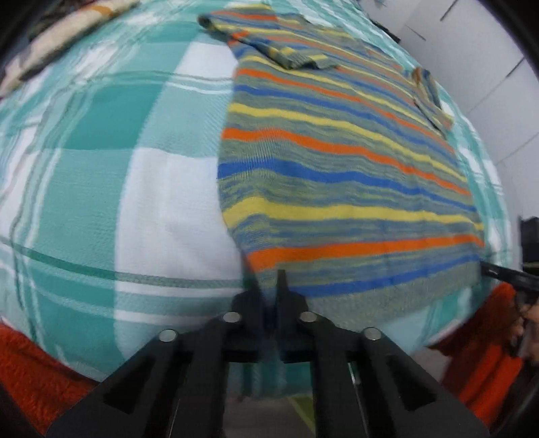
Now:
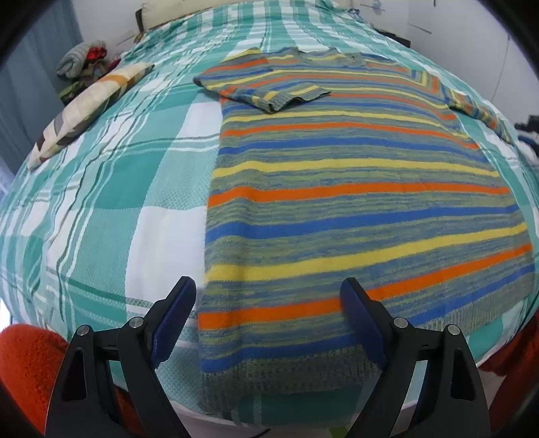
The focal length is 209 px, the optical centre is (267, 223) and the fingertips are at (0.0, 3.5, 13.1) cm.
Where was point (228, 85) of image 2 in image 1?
[240, 29]
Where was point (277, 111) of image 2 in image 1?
[293, 68]
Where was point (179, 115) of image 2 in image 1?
[177, 50]
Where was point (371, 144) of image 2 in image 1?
[377, 122]
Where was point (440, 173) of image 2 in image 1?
[425, 164]
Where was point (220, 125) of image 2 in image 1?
[232, 66]
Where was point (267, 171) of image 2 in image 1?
[292, 118]
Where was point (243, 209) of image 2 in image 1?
[273, 148]
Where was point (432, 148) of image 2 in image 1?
[420, 142]
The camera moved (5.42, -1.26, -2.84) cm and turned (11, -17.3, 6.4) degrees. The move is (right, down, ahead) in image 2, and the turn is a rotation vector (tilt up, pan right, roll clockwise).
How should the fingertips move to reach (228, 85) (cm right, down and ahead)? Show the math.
Same point in image 1: (240, 29)
Lens distortion: too large to triangulate
Depth by eye ≈ 23.8 cm
Right of the camera ≈ -5.4 cm
Down from the camera ≈ -19.1 cm
From the fingertips = (right, down, depth) - fingertips = (-5.4, -19.1, 23.8) - (0.0, 3.5, 13.1) = (-5.4, -22.6, 10.7) cm
Would closing now pinch that exact spot? no
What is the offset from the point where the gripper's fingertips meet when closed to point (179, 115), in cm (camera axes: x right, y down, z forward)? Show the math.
Same point in image 1: (177, 50)
Lens distortion: too large to triangulate
Depth by eye ≈ 22.8 cm
Right of the camera ≈ -11.5 cm
Down from the camera ≈ -14.1 cm
From the fingertips = (right, down, depth) - fingertips = (-11.5, -14.1, 22.8) - (0.0, 3.5, 13.1) = (-11.5, -17.6, 9.7) cm
Would closing now pinch that exact spot? no
